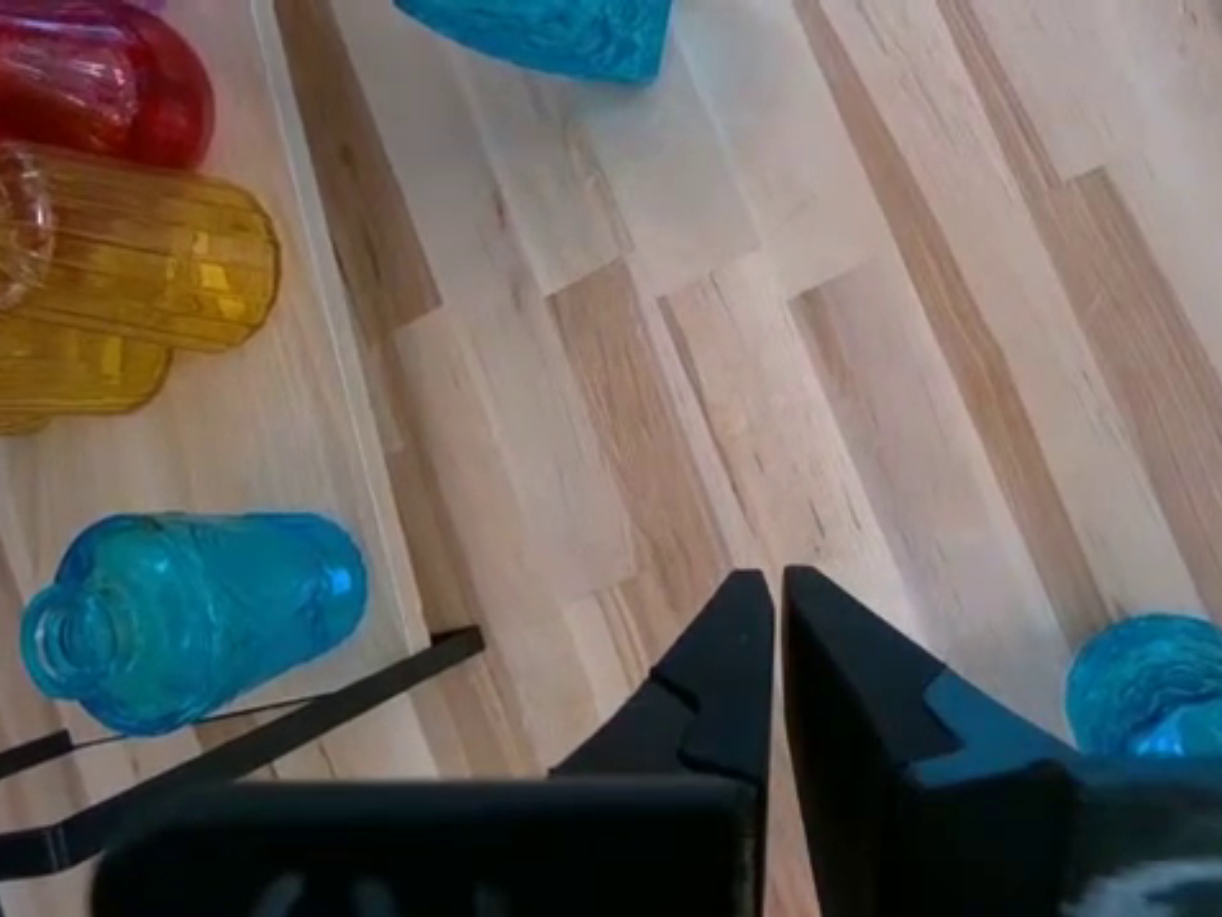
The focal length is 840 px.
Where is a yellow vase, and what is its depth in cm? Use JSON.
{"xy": [80, 242], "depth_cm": 25.7}
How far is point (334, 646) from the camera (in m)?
0.32
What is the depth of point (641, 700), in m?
0.07
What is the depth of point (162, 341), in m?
0.30
